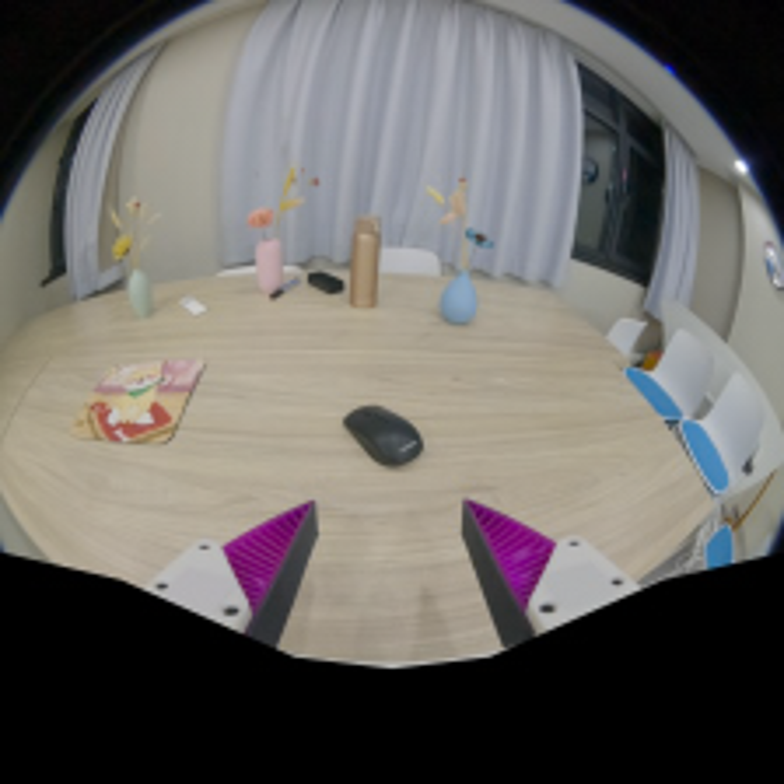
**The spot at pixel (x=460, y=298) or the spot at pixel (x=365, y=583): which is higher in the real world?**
The spot at pixel (x=460, y=298).

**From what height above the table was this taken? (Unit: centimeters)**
28.5 centimetres.

